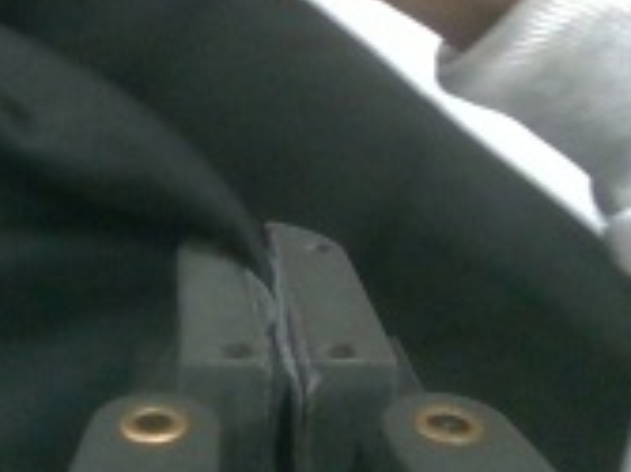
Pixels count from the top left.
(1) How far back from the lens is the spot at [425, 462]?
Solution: Approx. 70mm.
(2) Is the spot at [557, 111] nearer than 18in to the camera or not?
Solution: Yes.
